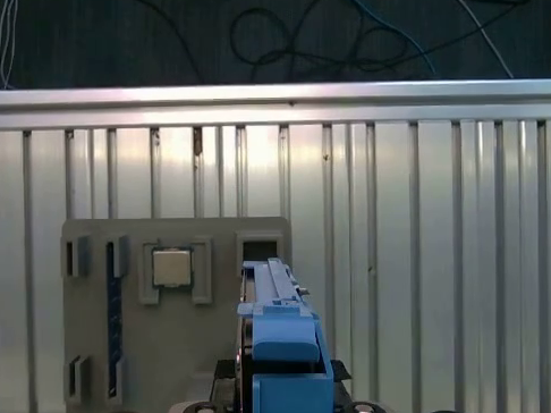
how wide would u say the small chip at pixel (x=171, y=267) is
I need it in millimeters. 33 mm.
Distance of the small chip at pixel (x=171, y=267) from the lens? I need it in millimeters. 395 mm.
